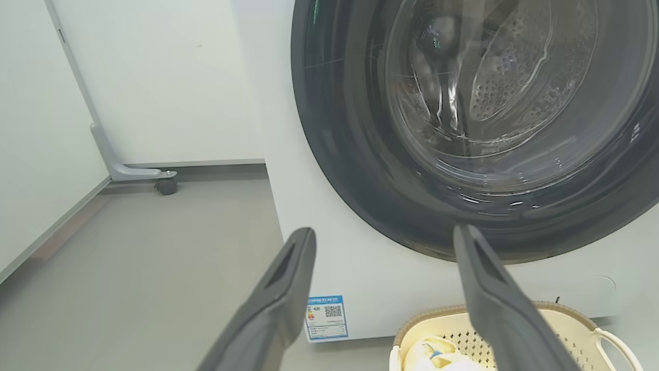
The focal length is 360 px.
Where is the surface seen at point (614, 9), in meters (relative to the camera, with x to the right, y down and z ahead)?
(0.312, -0.196, 0.350)

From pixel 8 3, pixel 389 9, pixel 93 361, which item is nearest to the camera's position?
pixel 389 9

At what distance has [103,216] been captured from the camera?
3.730ft

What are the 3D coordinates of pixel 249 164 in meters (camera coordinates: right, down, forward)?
(-0.278, -0.070, 1.298)

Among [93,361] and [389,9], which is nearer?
[389,9]

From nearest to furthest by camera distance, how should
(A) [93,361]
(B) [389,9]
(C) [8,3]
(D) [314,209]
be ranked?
1. (B) [389,9]
2. (D) [314,209]
3. (A) [93,361]
4. (C) [8,3]

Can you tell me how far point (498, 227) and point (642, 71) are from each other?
24.0 centimetres

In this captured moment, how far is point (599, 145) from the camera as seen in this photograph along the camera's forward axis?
0.395 metres

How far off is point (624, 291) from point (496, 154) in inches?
14.15

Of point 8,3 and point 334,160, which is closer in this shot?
point 334,160

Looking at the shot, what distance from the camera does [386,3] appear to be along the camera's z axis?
363mm

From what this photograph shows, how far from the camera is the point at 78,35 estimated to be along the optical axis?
3.418 ft

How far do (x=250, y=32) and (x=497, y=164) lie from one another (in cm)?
34.9

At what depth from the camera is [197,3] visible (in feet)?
3.228

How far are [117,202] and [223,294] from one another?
25.36 inches

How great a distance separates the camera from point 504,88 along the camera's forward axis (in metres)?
0.436

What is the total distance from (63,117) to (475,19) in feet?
3.571

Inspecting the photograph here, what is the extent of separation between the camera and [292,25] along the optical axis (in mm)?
356

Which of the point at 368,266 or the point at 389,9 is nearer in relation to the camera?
the point at 389,9

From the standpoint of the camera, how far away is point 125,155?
122.4 centimetres

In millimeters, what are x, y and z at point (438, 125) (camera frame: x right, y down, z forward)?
(143, -79, 459)

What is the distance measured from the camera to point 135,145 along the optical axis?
1206 mm

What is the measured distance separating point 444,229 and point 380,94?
0.186m
